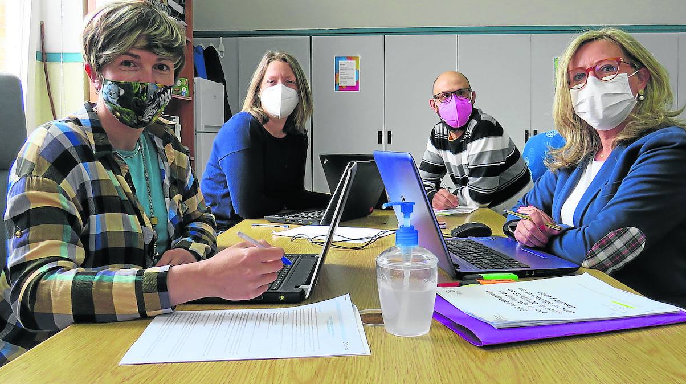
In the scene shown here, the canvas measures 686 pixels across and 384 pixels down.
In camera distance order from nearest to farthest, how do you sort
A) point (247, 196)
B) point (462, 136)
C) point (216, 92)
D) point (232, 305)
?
point (232, 305) → point (247, 196) → point (462, 136) → point (216, 92)

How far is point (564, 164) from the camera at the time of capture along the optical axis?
1.62 m

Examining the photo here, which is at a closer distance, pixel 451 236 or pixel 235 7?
pixel 451 236

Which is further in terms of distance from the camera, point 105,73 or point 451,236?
point 451,236

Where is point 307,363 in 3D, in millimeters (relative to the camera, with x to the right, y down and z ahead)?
(-42, 203, 643)

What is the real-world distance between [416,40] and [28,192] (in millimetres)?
3729

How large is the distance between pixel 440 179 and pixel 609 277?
1775 mm

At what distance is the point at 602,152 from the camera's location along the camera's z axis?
1.57 m

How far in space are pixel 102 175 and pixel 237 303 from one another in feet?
1.25

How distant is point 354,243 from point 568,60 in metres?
0.84

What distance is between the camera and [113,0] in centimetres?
118

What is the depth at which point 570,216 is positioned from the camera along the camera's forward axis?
4.93ft

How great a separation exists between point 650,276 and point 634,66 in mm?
603

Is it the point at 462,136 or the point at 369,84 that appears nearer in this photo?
the point at 462,136

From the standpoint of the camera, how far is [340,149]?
14.2 feet

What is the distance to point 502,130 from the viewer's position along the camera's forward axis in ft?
8.59

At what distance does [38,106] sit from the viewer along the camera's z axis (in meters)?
2.71

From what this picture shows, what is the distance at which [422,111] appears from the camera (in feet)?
14.0

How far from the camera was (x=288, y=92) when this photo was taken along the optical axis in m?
2.37

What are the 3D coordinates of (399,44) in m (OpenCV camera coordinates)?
(0.45, -1.17, 4.25)

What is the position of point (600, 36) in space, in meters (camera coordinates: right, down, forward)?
(0.73, -0.44, 1.52)

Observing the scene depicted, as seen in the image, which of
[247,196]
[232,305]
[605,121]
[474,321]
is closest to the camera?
[474,321]

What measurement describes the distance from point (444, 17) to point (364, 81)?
89cm
